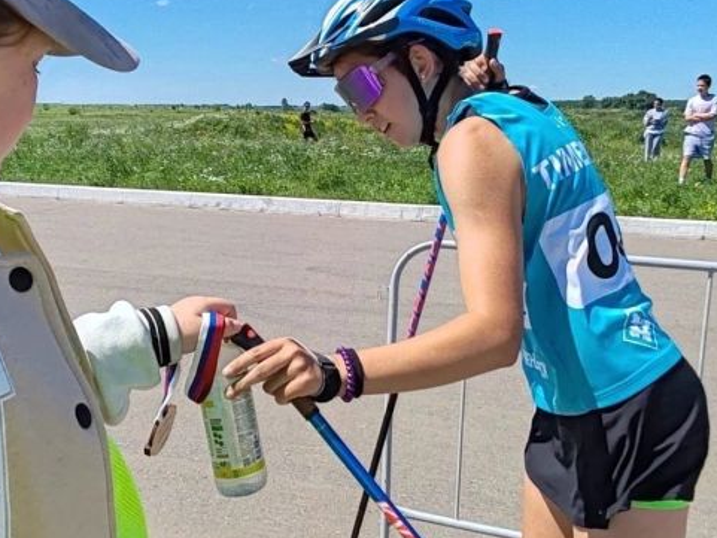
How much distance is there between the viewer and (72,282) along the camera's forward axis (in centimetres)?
763

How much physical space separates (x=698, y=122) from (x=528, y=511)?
14515mm

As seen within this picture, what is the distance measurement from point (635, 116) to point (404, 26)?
63.3 metres

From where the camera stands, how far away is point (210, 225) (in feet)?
35.9

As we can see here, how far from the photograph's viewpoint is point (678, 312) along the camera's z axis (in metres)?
6.96

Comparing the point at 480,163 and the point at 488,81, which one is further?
the point at 488,81

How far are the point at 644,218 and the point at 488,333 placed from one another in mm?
9951

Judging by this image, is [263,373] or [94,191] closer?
[263,373]

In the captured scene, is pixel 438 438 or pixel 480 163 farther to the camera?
pixel 438 438

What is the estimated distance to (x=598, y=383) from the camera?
1.94 m

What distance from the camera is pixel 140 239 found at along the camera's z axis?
32.5 ft

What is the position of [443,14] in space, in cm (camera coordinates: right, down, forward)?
(22, -66, 221)

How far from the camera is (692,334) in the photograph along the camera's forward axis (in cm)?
634

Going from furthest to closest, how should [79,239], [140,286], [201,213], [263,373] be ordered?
[201,213]
[79,239]
[140,286]
[263,373]

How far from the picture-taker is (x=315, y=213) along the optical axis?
476 inches

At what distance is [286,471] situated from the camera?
4137mm

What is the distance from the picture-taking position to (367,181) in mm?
14892

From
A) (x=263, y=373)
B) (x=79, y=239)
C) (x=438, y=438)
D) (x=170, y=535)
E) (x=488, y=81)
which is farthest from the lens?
(x=79, y=239)

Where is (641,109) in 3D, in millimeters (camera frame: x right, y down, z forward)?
(25337, -14328, 77118)

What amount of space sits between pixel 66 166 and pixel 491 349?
17.4m

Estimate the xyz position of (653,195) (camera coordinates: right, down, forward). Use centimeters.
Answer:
(448, -111, 1311)

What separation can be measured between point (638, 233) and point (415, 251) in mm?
7851

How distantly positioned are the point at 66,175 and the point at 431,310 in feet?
38.1
